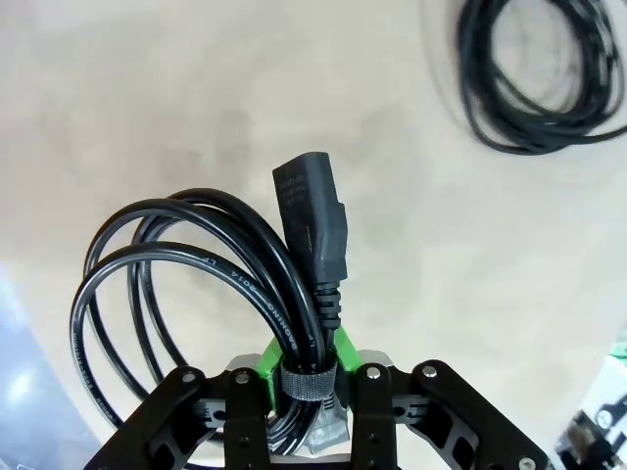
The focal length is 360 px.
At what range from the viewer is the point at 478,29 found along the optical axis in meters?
0.151

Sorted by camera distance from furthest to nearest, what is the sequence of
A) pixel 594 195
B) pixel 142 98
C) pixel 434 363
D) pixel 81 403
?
pixel 81 403 → pixel 594 195 → pixel 142 98 → pixel 434 363

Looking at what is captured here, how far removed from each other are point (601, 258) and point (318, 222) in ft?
0.927

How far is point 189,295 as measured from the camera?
0.734 feet

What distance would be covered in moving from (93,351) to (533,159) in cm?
35.5

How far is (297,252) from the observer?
0.402ft

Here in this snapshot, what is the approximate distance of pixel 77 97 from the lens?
0.528ft

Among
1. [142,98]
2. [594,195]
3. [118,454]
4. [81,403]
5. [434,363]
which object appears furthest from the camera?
[81,403]

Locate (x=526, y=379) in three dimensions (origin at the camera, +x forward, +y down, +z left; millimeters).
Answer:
(296, 139, -217)

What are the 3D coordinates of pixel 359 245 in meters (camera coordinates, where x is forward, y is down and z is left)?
(0.216, 0.002, -0.028)

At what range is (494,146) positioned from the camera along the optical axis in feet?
0.616

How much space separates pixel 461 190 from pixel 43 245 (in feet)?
0.926

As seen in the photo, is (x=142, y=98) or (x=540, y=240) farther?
(x=540, y=240)

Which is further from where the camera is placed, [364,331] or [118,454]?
[364,331]

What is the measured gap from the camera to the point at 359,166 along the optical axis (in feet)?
0.638

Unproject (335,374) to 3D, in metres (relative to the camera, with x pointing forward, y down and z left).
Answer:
(0.124, 0.049, -0.008)

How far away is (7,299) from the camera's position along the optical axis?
214 mm

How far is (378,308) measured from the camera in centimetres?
23.9

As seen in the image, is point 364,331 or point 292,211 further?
point 364,331

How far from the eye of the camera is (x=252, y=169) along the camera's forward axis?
7.51 inches

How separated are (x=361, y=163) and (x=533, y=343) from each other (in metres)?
0.236

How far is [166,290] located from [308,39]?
0.575 ft

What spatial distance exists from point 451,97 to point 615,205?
0.610 ft
